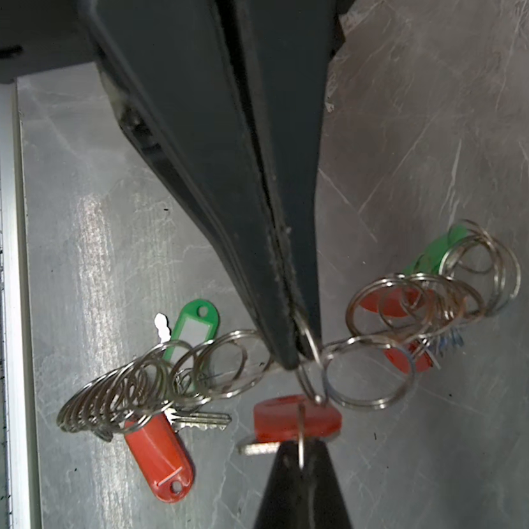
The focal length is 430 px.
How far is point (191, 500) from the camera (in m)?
0.224
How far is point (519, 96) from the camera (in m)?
0.304
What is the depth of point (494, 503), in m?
0.235
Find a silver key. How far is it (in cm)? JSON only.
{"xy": [224, 418], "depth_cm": 23.5}
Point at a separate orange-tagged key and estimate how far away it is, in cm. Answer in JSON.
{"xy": [157, 448], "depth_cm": 22.5}
